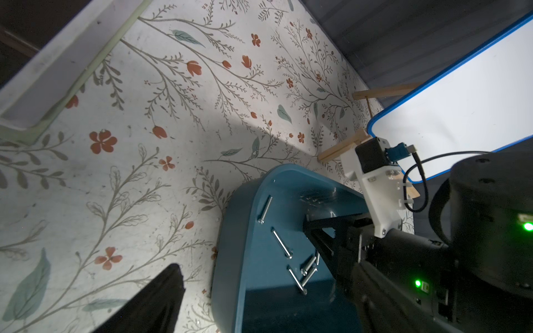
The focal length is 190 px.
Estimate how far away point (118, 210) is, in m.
0.137
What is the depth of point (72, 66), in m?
0.114
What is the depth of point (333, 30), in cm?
41.5
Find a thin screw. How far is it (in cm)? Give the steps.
Location: (261, 220)
Endpoints: (259, 223), (272, 196)
Size in pixels = √((272 - 259)² + (223 - 196)²) = 30 px
True size ≈ 3.3 cm
Distance = focal length · true size / size in pixels = 190 · 3.3 / 30 = 20.9 cm
